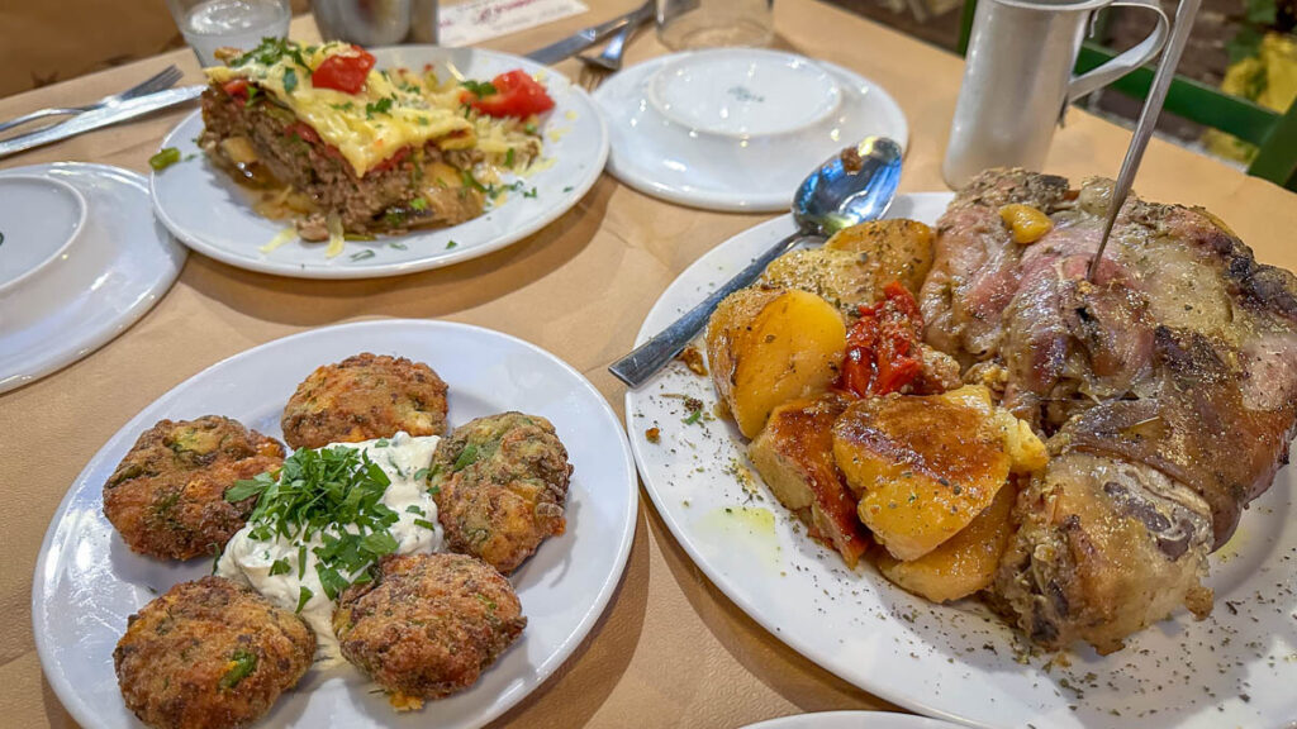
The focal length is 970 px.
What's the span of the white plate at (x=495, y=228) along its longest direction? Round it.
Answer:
23 cm
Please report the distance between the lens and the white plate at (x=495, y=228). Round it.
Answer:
50 cm
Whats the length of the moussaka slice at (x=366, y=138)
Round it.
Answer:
18 cm
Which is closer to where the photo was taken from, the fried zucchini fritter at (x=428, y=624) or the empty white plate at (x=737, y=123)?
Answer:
the fried zucchini fritter
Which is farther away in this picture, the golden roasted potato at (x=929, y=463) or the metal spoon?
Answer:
the metal spoon
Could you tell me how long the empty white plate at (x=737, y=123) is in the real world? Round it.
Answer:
18 cm
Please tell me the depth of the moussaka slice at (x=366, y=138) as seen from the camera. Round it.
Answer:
51 cm
